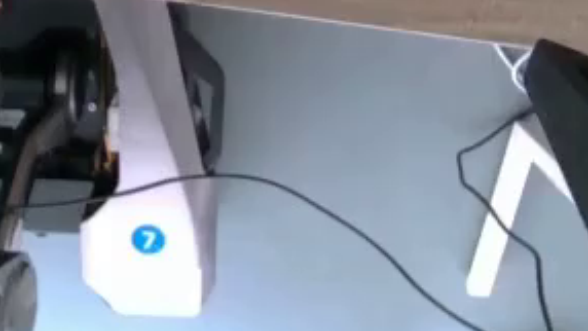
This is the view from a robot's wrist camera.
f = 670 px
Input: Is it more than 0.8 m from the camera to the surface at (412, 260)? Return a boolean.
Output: true
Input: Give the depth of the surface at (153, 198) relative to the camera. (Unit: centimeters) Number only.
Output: 98.6
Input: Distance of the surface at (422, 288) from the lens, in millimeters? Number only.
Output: 1317
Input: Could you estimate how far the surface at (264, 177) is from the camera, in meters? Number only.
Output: 1.199
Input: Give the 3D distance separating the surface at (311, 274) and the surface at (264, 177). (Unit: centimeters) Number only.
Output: 22.0
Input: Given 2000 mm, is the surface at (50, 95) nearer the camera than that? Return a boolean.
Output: true
